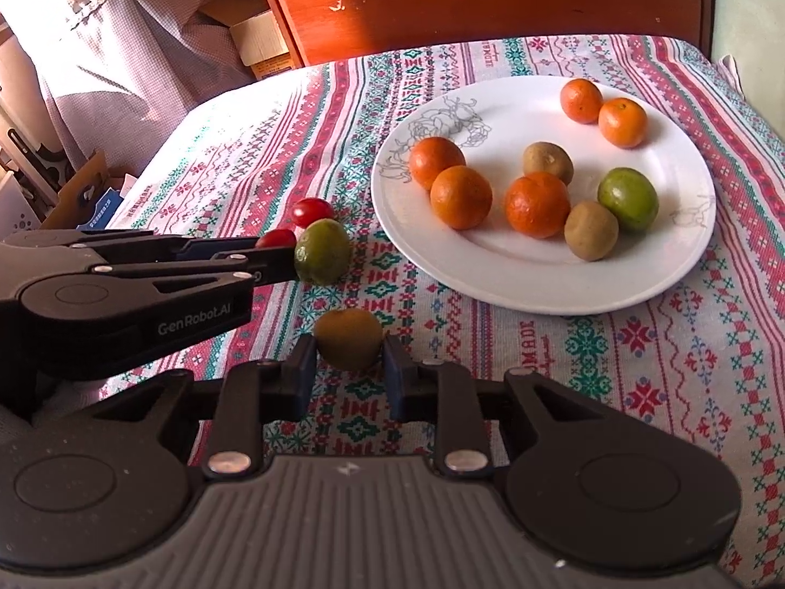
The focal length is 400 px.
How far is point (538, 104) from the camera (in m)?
0.248
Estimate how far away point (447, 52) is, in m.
0.325
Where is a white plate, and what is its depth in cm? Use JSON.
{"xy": [492, 263], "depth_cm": 17.4}
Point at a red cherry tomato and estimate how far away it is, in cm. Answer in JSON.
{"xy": [308, 211], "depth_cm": 23.2}
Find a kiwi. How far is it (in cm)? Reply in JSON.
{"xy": [549, 158], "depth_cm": 18.1}
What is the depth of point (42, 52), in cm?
44.7
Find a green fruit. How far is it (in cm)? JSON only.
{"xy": [627, 192], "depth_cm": 15.0}
